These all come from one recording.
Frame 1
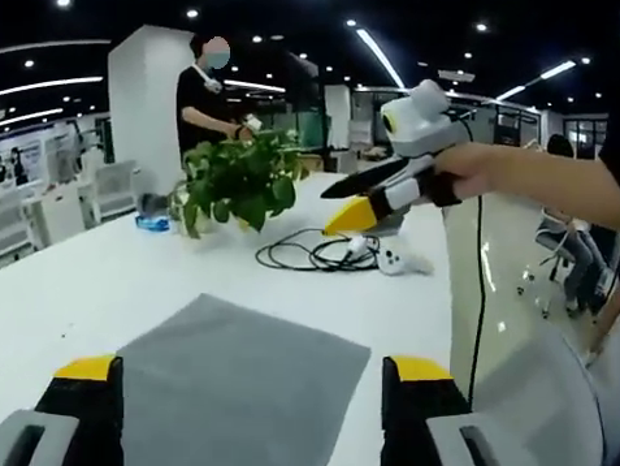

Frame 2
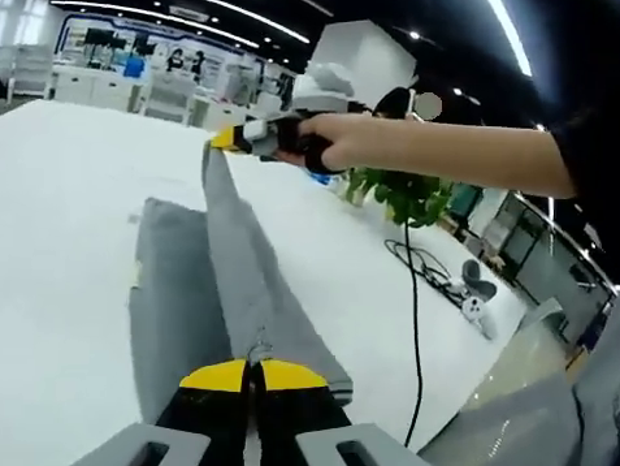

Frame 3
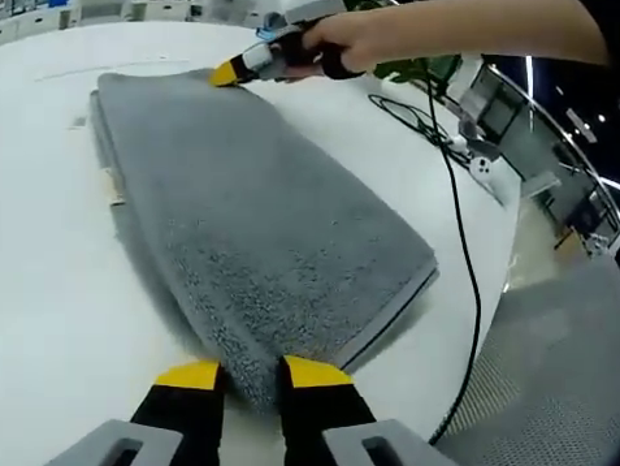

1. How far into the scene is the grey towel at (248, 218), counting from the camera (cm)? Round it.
15 cm
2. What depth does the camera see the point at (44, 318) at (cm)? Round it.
9 cm
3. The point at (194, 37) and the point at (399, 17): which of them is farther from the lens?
the point at (194, 37)
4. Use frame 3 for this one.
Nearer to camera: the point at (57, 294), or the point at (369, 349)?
the point at (57, 294)
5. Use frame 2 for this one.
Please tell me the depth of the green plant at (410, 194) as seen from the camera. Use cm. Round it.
77 cm
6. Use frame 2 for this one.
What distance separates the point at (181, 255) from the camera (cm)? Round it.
31 cm
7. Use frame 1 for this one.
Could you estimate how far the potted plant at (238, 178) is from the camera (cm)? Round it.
65 cm
